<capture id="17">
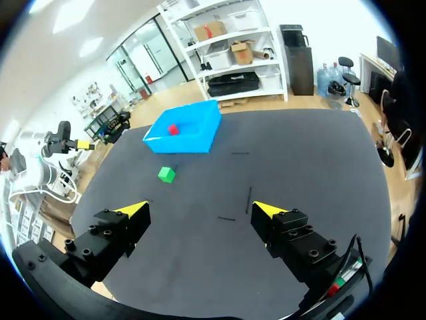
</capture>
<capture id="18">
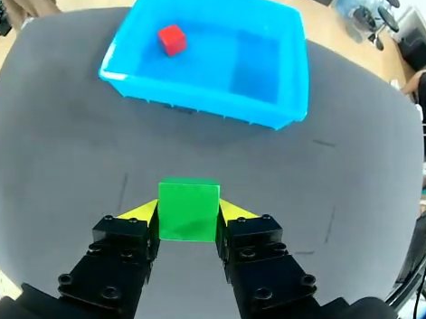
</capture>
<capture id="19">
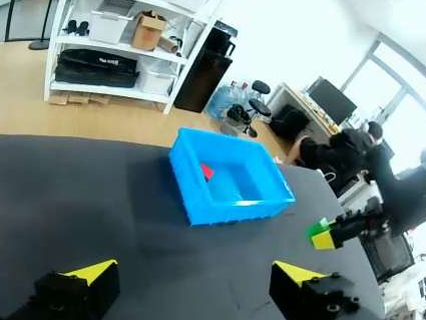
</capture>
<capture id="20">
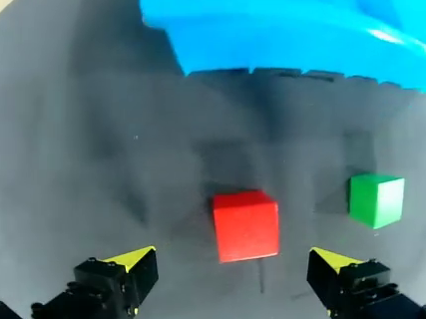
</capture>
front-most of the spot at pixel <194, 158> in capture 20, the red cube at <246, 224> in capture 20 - the red cube at <246, 224> in capture 20
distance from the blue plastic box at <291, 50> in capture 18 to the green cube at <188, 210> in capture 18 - 228 mm
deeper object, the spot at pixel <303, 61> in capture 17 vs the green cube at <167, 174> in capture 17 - the spot at pixel <303, 61> in capture 17
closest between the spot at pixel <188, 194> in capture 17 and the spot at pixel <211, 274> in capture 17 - the spot at pixel <211, 274> in capture 17
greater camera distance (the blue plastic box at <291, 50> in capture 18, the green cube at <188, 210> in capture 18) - the blue plastic box
